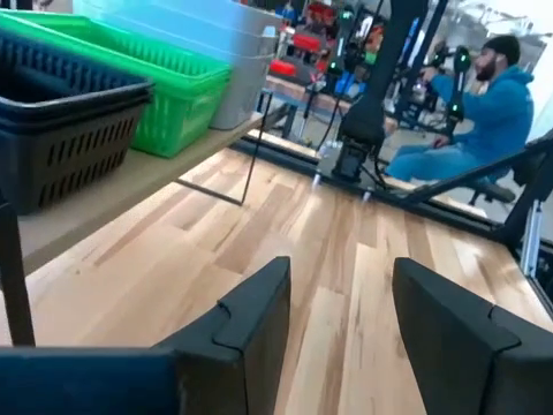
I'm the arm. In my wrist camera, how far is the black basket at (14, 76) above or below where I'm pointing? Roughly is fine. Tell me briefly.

Go 2 in up.

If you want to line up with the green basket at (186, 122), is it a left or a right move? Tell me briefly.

Left, no doubt.

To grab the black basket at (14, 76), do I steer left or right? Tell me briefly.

Easy: left.

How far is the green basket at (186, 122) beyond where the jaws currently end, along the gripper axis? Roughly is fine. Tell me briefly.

8 in from the fingertips.

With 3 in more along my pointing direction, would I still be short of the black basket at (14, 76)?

Yes

